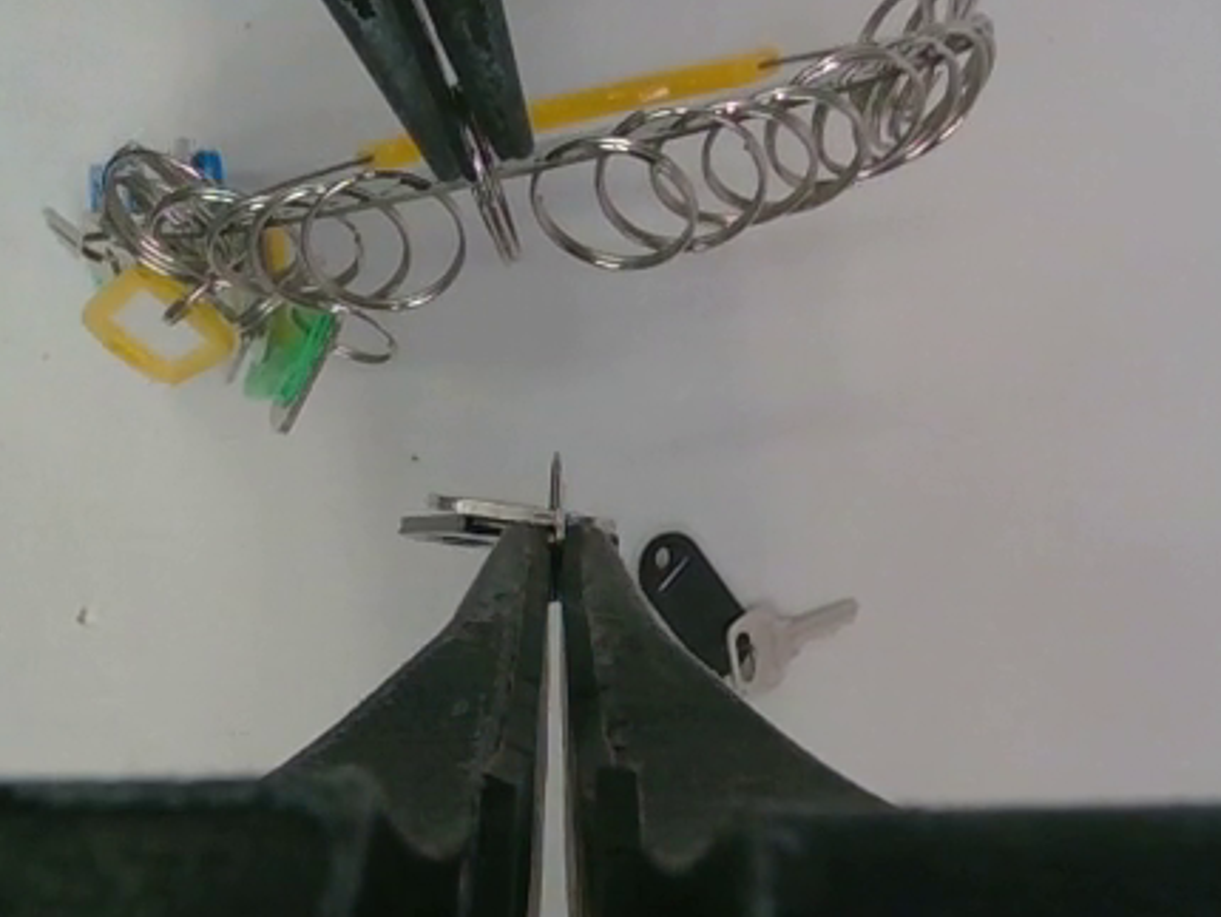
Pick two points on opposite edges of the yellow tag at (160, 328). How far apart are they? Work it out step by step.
Real size ~ 3.0 cm
Opposite edges: (103, 287), (211, 365)
Size in pixels = sqrt((211 - 103)**2 + (365 - 287)**2) = 133 px
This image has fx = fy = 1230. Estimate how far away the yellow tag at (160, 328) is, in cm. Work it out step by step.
Depth = focal length * real size / size in pixels = 1230 * 3.0 / 133 = 27.7 cm
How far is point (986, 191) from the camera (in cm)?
41.3
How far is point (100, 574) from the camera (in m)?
0.275
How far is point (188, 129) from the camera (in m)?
0.285
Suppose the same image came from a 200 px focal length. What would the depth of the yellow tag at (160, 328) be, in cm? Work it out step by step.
Depth = focal length * real size / size in pixels = 200 * 3.0 / 133 = 4.5 cm
